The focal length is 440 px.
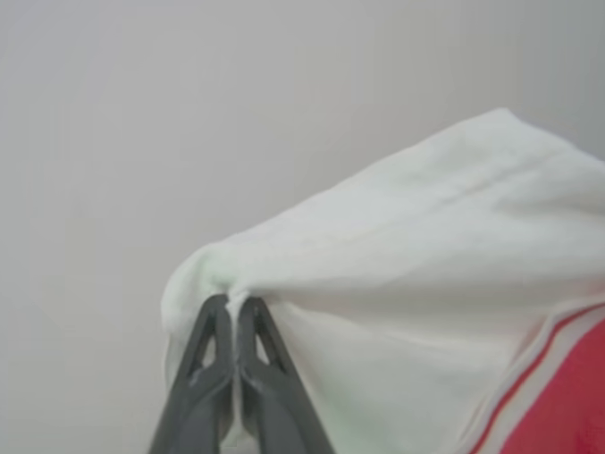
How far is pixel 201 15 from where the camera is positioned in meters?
0.36

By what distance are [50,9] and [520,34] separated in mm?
422

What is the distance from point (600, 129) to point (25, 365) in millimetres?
657

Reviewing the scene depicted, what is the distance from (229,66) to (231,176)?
9.6cm

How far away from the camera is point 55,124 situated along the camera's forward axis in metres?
0.34

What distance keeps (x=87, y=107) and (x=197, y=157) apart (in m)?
0.10

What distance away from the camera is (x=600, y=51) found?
1.571 feet

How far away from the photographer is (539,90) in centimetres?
47.4

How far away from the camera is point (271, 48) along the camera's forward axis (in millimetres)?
381

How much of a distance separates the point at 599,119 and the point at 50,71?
1.795ft

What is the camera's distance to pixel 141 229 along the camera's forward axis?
393 mm

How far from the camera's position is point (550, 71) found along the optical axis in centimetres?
47.0

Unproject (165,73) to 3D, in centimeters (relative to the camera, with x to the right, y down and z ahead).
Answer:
(-11.6, -13.0, 36.0)

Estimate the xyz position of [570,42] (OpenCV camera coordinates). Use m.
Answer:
(0.260, -0.181, 0.465)

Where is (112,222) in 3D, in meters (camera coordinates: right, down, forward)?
(-0.175, -0.005, 0.382)

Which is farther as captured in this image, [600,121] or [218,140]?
[600,121]

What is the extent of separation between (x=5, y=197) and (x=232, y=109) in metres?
0.21

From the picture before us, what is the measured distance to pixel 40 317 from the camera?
1.273 ft

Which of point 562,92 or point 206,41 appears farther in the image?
point 562,92

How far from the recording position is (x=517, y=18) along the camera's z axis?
1.443 feet
